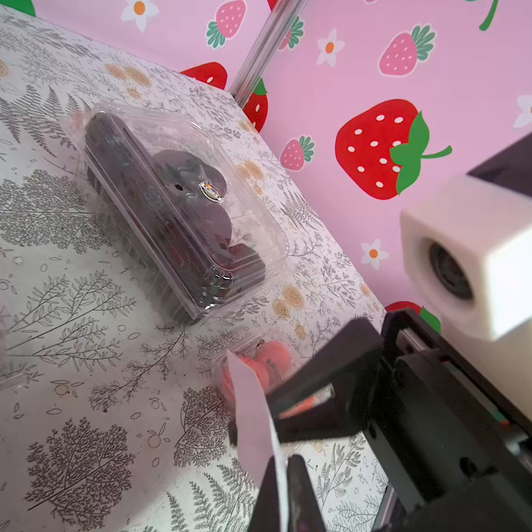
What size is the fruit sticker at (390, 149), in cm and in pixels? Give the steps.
True size: about 16.5 cm
Opposite edges: (361, 113), (414, 180)
Size in the image = sqrt((414 - 361)^2 + (180 - 113)^2) = 85 px
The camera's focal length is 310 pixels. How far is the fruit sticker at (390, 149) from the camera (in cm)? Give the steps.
Distance = focal length * true size / size in the image = 310 * 16.5 / 85 = 60.2 cm
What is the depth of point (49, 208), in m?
0.272
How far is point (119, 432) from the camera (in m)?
0.218
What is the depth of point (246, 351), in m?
0.328
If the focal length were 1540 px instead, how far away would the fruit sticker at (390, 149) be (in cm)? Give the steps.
Distance = focal length * true size / size in the image = 1540 * 16.5 / 85 = 298.9 cm
